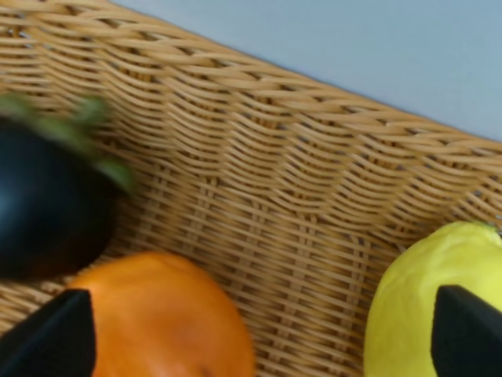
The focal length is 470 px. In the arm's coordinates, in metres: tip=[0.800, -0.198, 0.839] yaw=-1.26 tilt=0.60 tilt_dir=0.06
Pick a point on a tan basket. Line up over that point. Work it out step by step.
Tan basket: pixel (292, 184)
Where the gripper would land: (228, 300)
Error right in the image ~ 0.025 m
Error up in the image ~ 0.048 m
Image right, in the arm's axes = (cos(yaw), sin(yaw)) = (cos(-1.26), sin(-1.26)) = (0.306, -0.952)
Image up, in the arm's axes = (-sin(yaw), cos(yaw)) = (0.952, 0.306)
Move = error right * image right + error up * image up = 0.025 * (0.306, -0.952) + 0.048 * (0.952, 0.306) = (0.053, -0.009) m
Target = tip + move = (0.800, -0.198) + (0.053, -0.009) = (0.853, -0.207) m
Distance to move = sqrt(0.053**2 + (-0.009)**2) = 0.054 m
Lined up before moving (within 0.02 m)? 0.054 >= 0.02, so no
